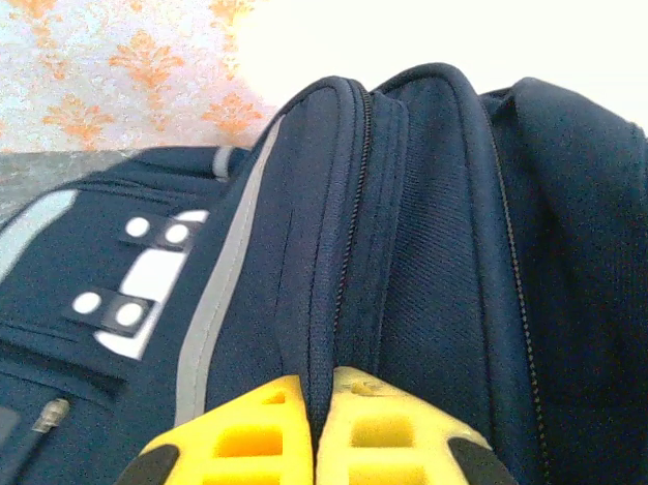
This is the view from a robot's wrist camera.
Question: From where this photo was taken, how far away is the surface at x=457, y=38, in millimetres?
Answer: 400 millimeters

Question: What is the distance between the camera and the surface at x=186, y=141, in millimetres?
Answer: 432 millimeters

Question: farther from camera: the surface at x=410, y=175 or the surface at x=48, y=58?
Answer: the surface at x=48, y=58

